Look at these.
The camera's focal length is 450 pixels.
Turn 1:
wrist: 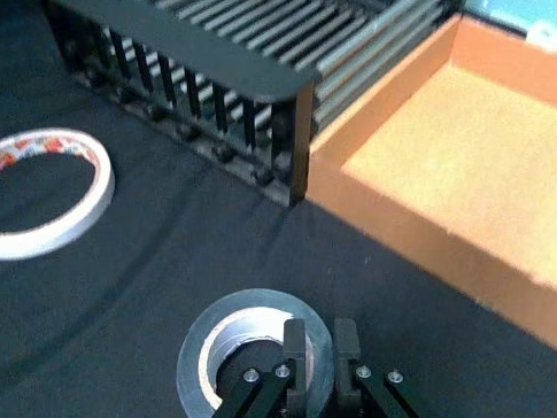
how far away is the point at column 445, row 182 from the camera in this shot 11.2 inches.
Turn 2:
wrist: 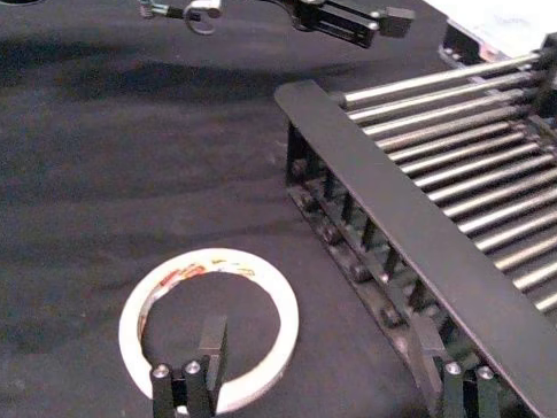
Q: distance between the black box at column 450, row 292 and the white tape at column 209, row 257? Around 5.8 inches.
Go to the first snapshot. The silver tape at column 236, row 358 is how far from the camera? It's 8.2 inches away.
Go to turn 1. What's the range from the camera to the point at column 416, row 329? The camera is 8.6 inches from the point at column 416, row 329.
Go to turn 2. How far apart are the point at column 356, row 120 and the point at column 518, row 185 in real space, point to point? Estimated: 5.6 inches.
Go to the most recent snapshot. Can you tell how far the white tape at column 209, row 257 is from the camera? The camera is 10.6 inches from the white tape at column 209, row 257.
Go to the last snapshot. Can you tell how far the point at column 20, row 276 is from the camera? 10.6 inches.
